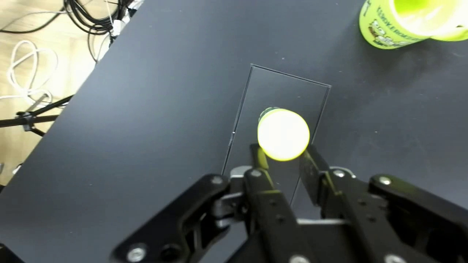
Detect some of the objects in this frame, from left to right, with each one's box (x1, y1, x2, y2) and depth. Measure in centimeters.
1. black tripod: [0, 95, 72, 136]; 82.1 cm
2. black cable: [63, 0, 132, 35]; 118.4 cm
3. yellow green cup: [257, 107, 310, 161]; 16.2 cm
4. yellow green cup: [359, 0, 468, 49]; 31.0 cm

